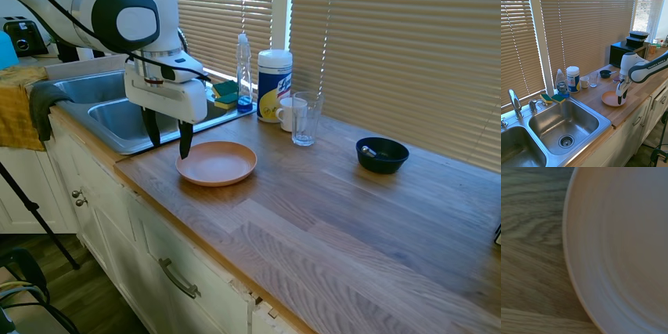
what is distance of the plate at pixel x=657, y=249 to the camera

21.4 cm

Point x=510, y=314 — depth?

21.2 cm

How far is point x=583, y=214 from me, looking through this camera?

21.0 cm

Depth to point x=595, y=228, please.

21.2 cm

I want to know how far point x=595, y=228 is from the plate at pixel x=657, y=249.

4.6 cm

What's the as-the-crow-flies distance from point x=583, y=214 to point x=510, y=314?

8.8 cm

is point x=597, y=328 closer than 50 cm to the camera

Yes

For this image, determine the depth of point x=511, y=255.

21.5 cm

